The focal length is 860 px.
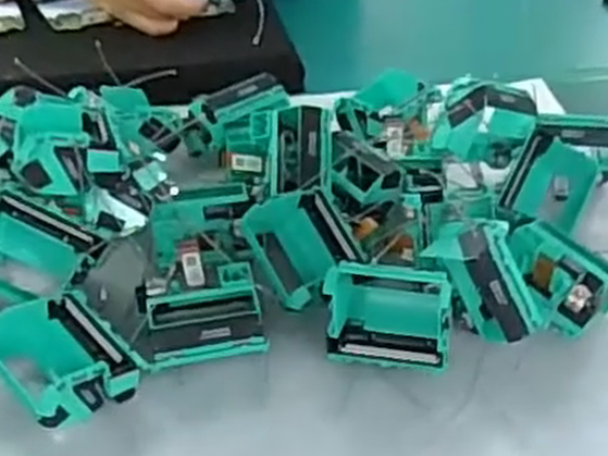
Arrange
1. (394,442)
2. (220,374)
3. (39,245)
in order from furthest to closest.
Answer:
1. (39,245)
2. (220,374)
3. (394,442)

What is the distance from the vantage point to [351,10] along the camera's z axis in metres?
1.05

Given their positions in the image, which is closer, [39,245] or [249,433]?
[249,433]

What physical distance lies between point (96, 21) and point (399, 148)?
31.7 cm

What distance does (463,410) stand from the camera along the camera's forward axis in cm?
46.4

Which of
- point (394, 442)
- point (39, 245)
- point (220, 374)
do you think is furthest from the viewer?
point (39, 245)

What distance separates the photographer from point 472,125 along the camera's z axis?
0.58 metres

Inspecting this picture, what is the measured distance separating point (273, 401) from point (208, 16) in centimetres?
44.1

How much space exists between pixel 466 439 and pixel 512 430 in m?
0.03

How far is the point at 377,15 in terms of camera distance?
3.456ft

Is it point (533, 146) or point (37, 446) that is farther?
point (533, 146)

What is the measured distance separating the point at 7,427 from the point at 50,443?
0.03m

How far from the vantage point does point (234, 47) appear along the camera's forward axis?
774 mm

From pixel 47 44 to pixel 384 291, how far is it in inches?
16.55

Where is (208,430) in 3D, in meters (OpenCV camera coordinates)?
(-0.051, 0.110, 0.467)

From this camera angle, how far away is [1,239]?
22.14 inches

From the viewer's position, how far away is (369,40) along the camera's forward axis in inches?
41.70

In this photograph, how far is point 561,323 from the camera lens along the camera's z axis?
0.50 m

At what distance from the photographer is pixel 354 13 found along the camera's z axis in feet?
3.44

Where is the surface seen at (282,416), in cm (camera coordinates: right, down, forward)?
(-1.1, 10.4, 47.1)

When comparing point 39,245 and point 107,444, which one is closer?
point 107,444

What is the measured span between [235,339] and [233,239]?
9.3cm

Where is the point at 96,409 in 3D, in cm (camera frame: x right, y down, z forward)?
(-11.2, 10.0, 47.6)
